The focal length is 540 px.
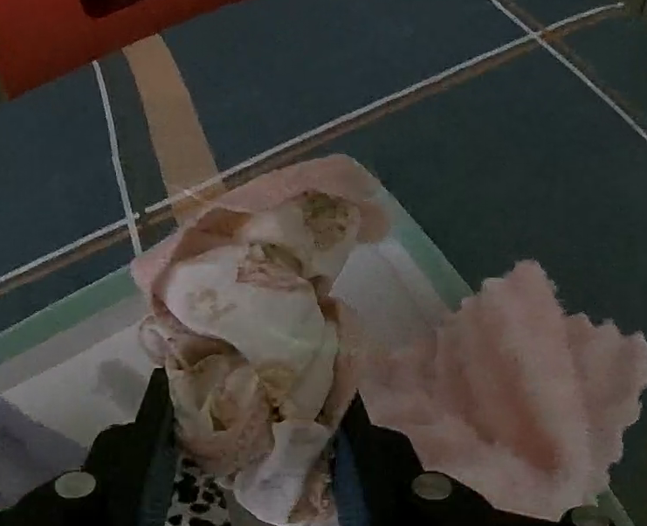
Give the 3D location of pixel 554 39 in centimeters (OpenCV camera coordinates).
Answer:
(13.6, -12.3, 26.8)

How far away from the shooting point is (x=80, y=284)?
21.8 centimetres

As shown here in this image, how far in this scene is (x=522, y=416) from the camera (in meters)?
0.13

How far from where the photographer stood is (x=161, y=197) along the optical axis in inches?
9.40

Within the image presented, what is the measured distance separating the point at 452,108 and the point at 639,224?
0.10 metres

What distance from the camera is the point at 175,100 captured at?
0.898 feet

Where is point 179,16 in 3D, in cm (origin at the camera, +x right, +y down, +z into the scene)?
(-11.4, -20.4, 39.8)

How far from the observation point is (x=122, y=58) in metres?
0.30

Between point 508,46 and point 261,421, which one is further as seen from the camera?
point 508,46

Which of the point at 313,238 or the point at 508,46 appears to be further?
the point at 508,46

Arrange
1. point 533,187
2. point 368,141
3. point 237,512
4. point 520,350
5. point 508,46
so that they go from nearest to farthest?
point 520,350, point 237,512, point 533,187, point 368,141, point 508,46

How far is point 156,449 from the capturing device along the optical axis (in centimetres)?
8.9

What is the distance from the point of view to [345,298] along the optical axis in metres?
0.20

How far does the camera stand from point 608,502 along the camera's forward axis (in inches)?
5.25

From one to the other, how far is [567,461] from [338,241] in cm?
8.4

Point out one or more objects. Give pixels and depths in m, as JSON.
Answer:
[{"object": "fluffy pink cloth", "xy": [513, 397], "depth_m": 0.137}, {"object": "bundled floral cloth", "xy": [260, 327], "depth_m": 0.098}, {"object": "white tray", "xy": [51, 388], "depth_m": 0.190}]

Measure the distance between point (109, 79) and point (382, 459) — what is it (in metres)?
0.29

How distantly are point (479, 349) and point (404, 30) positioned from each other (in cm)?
20.5
